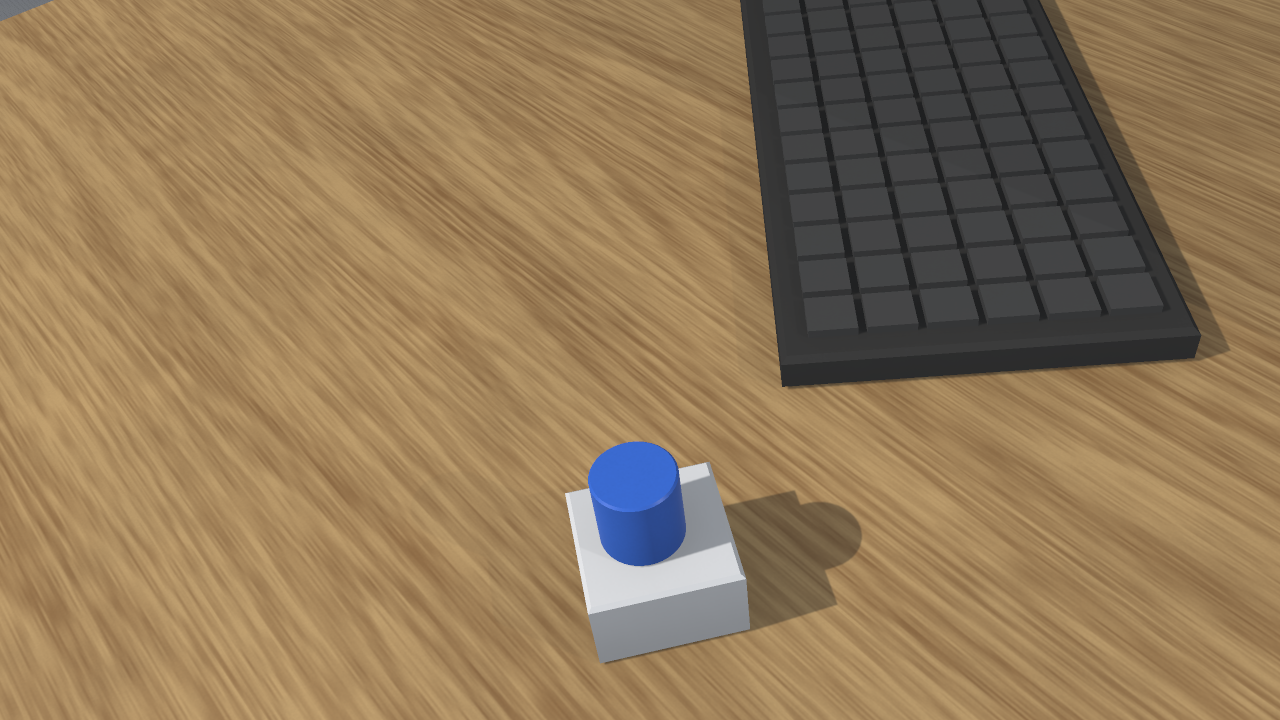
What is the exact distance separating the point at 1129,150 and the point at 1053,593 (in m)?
0.213

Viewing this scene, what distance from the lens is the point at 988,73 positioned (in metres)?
0.476

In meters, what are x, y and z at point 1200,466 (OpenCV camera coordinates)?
(0.164, 0.031, 0.347)

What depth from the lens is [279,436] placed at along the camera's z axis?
397 millimetres

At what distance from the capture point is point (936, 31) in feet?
1.652

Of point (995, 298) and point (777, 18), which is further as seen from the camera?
point (777, 18)

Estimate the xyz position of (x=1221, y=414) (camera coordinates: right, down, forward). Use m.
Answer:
(0.177, 0.017, 0.360)

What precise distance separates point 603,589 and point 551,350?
0.124 metres

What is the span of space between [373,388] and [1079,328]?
234mm

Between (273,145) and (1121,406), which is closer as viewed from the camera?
(1121,406)

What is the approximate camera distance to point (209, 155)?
52.8 centimetres

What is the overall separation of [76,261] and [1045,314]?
373 millimetres

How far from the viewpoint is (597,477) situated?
30.4cm

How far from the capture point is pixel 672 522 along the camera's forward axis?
30.5cm

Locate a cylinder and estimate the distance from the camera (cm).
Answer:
(638,503), 29.6 cm

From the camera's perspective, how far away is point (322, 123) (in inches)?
21.13

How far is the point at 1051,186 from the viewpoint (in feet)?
1.380

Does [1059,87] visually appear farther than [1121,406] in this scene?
Yes
